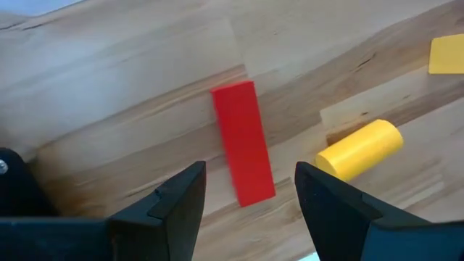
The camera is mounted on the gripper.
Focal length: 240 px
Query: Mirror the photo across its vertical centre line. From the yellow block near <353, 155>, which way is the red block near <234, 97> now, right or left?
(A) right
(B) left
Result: (A) right
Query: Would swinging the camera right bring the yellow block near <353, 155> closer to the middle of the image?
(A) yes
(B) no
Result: (A) yes
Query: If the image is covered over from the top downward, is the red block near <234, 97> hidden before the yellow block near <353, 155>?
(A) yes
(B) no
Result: (A) yes
